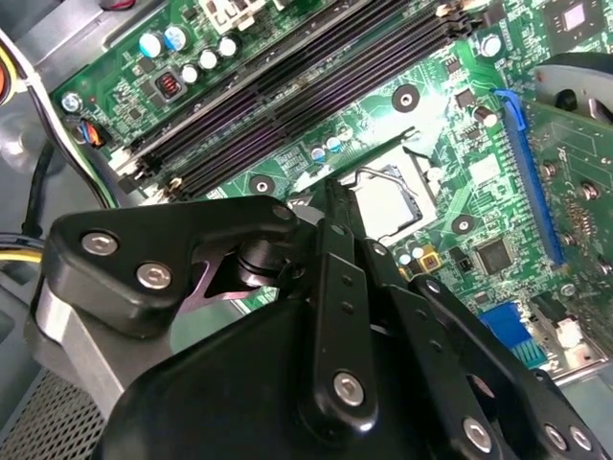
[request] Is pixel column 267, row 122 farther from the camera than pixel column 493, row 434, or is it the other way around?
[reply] pixel column 267, row 122
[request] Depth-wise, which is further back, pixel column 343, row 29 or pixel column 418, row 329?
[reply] pixel column 343, row 29
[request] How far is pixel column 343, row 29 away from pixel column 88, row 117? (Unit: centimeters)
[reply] approximately 11.1cm
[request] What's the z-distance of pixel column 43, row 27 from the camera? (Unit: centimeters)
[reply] approximately 14.6cm
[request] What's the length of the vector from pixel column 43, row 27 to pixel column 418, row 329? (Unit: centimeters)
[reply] approximately 17.3cm
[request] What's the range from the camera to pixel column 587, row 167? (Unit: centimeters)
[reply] approximately 13.1cm
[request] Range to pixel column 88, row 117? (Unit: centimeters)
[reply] approximately 15.8cm
